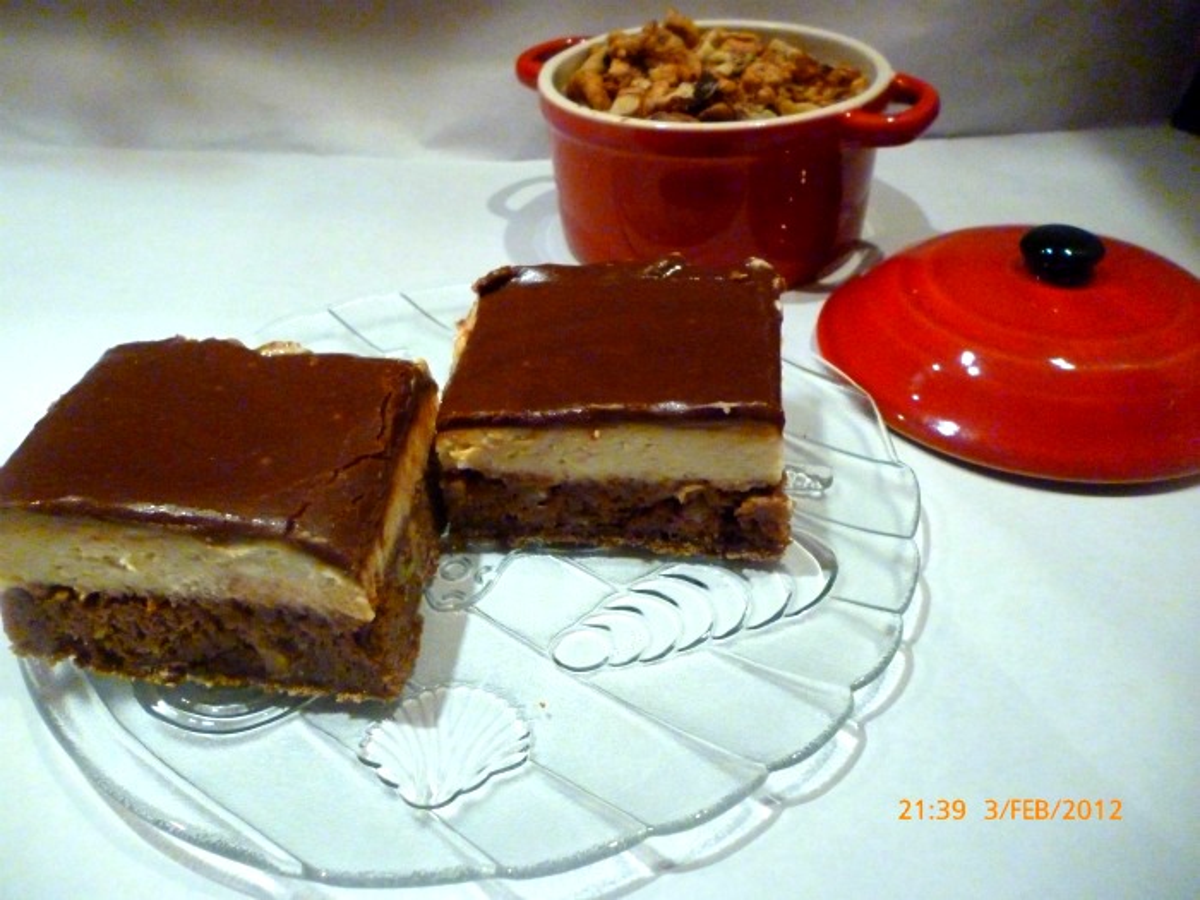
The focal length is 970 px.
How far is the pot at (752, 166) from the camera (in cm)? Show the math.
Endpoints: (514, 66), (937, 119)
Real size ≈ 13.1 cm
Size in pixels = √((937 − 514)² + (119 − 66)²) = 426 px
Distance = focal length × real size ÷ size in pixels = 970 × 13.1 ÷ 426 = 29.8 cm
